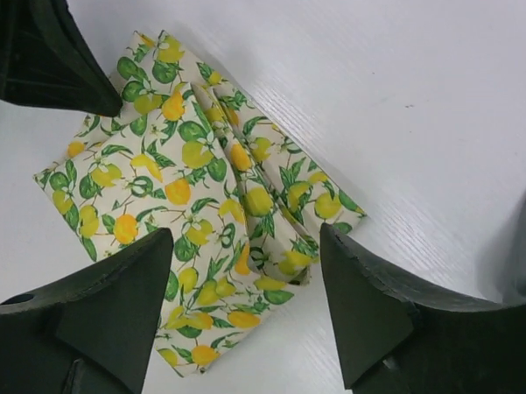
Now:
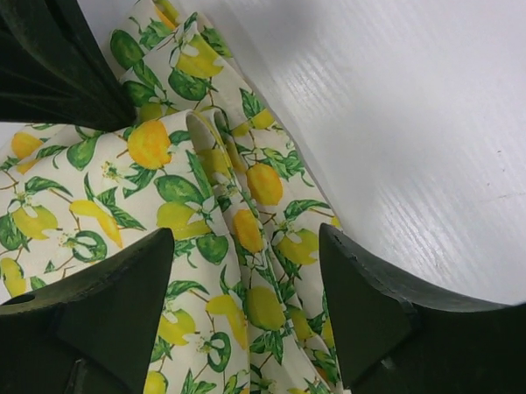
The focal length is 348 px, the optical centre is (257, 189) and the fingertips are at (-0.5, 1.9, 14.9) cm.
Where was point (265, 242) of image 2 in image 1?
[253, 161]
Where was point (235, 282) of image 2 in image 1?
[233, 188]
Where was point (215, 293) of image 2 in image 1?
[222, 200]
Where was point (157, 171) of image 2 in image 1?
[178, 121]
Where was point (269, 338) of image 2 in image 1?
[264, 221]
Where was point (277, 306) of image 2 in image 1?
[266, 196]
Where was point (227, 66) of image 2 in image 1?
[187, 50]
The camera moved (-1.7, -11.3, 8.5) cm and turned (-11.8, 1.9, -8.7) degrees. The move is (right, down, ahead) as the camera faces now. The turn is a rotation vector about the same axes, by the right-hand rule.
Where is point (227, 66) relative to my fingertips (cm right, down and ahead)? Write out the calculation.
Same point in image 1: (187, 50)
Lens distortion: small
Corrected for the turn = (187, 50) rotated by (11.8, -1.9, 8.7) degrees = (196, -55)
Shift in y = -55 - 66 = -121 px
Pixels from centre = -55 - 189 = -244 px
Depth = (focal length * move down - pixels from centre * move ahead) / shift = (348 * (-11.3) - (-244) * 8.5) / (-121) = (-3932.4 - (-2074)) / (-121) = -1858.4 / (-121) = 15.4 cm
Right of the camera = (x - centre x) * depth / focal length = (227 - 257) * 15.4 / 348 = -1.3 cm
Down from the camera = (y - centre y) * depth / focal length = (66 - 189) * 15.4 / 348 = -5.4 cm
Offset = (right, down, depth) - fingertips = (-1.3, -5.4, 15.4) - (-0.5, 1.9, 14.9) = (-0.8, -7.3, 0.5) cm
Between the fingers? no
